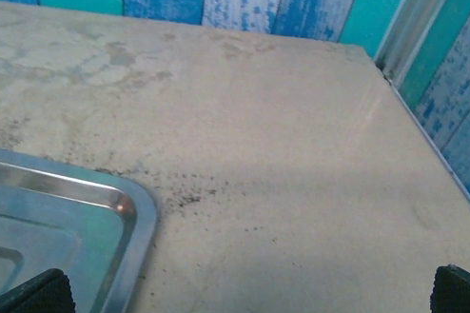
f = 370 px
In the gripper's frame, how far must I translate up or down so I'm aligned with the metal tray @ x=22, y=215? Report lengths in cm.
down 6.3
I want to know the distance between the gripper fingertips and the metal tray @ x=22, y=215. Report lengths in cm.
19.3
